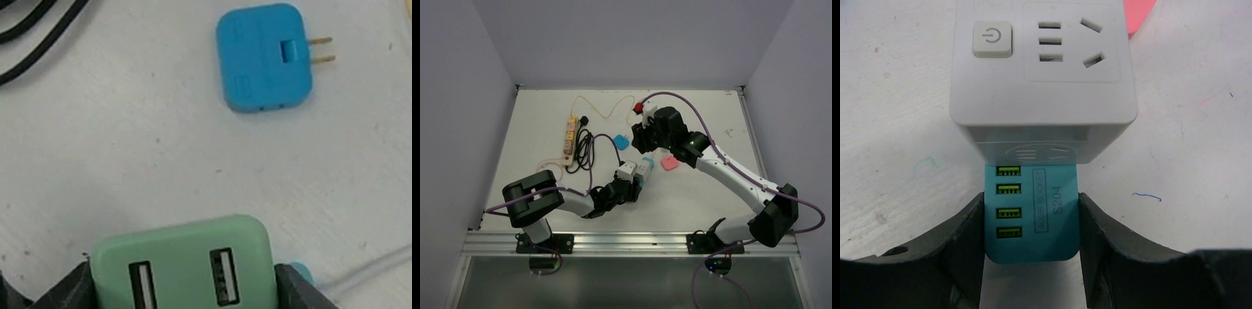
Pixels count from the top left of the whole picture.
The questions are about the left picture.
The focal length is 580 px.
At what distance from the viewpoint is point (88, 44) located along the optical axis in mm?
390

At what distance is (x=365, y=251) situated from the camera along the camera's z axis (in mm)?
356

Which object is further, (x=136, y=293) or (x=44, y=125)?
(x=44, y=125)

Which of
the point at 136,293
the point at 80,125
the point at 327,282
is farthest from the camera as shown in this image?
the point at 80,125

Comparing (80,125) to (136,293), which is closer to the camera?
(136,293)

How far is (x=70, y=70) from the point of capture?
387 millimetres

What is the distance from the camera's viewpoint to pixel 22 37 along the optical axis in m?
0.392

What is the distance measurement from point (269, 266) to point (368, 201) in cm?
25.1

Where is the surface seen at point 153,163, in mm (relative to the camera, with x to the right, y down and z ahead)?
(-34, 6, 372)

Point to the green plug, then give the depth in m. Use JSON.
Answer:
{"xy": [182, 269], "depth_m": 0.126}

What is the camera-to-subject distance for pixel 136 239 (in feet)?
0.420

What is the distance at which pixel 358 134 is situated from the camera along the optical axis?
371 millimetres

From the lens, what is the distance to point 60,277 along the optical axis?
0.361 m

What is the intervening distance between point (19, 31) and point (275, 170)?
0.191 metres

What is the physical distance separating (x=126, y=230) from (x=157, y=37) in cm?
12.9

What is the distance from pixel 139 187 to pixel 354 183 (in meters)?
0.136

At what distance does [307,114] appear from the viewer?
37.5 centimetres

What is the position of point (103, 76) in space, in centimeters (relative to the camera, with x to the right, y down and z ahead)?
(-6.8, -5.0, 38.5)
